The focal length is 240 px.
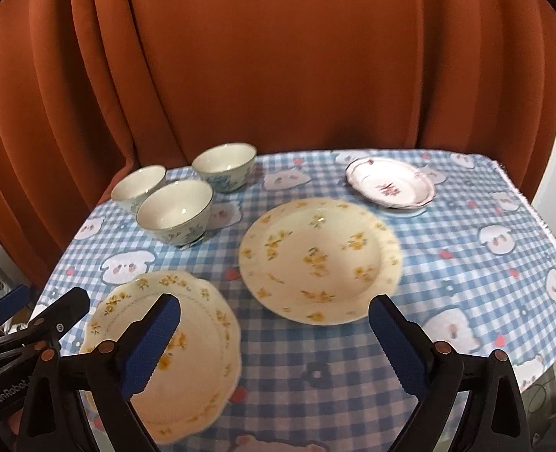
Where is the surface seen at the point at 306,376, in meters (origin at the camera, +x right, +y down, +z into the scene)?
(0.030, 0.153, 0.206)

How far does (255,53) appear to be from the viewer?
0.388 metres

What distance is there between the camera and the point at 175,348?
0.225m

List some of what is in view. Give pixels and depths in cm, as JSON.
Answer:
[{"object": "deep yellow-flowered plate", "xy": [318, 259], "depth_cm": 31.1}, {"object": "little pink-flowered dish", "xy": [390, 186], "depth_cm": 42.7}, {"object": "desk", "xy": [469, 274], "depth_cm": 26.3}]

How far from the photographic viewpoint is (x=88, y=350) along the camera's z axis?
0.191m

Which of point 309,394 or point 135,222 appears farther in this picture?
point 135,222

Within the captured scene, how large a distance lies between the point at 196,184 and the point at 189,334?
0.762 feet

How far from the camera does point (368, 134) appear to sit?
20.56 inches

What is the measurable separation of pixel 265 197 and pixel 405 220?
25.7 cm

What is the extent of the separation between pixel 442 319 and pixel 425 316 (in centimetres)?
2.6

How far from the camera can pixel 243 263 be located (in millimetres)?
281

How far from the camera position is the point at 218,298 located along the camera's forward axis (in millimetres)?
244

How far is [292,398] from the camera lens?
18.8 cm

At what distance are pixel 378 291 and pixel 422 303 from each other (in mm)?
77

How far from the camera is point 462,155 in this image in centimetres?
50.0

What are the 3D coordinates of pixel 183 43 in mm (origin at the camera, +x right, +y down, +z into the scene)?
(-191, -378, 352)

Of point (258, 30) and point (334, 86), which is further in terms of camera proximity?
point (334, 86)

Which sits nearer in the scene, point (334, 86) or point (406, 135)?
point (334, 86)
